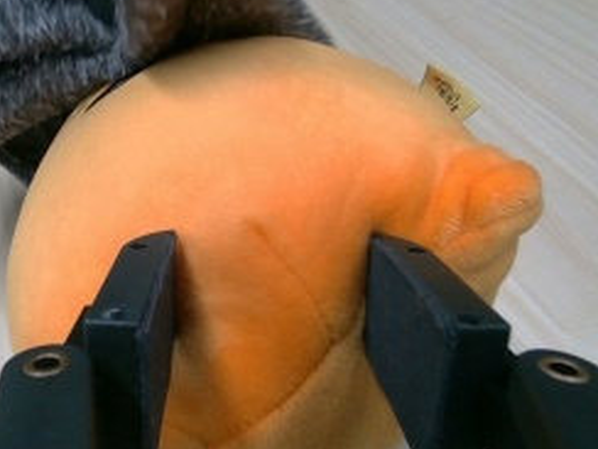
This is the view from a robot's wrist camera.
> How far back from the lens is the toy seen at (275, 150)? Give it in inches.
4.6
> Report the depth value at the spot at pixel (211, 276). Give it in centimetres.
9.5
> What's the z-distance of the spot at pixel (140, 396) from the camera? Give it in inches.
2.7
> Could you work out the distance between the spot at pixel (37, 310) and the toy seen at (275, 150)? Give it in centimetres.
6.0
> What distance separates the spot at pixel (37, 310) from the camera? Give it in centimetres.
9.9
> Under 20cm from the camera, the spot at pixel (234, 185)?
Yep.
